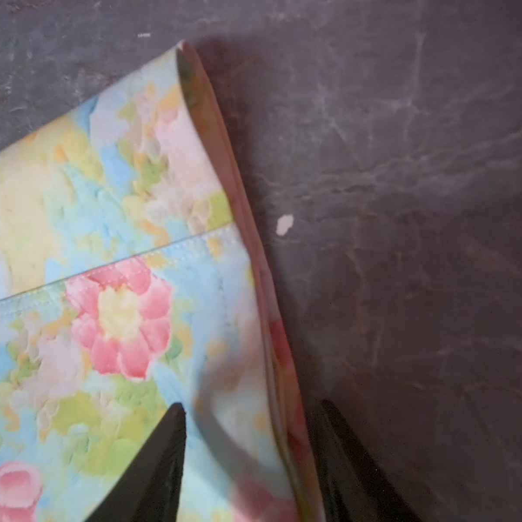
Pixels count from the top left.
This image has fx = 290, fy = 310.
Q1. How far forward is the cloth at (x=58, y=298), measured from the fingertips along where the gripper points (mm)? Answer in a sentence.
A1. Along the gripper's pointing direction, the cloth at (x=58, y=298) lies ahead of the fingertips by 32 mm.

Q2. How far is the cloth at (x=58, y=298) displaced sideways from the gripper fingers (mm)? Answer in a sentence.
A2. Measured left/right from the fingertips, the cloth at (x=58, y=298) sits 70 mm left.

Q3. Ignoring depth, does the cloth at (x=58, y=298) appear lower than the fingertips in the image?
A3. No.

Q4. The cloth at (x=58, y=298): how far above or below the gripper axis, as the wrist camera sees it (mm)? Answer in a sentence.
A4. Seen from the wrist camera, the cloth at (x=58, y=298) sits off the gripper axis vertically, at 23 mm up.

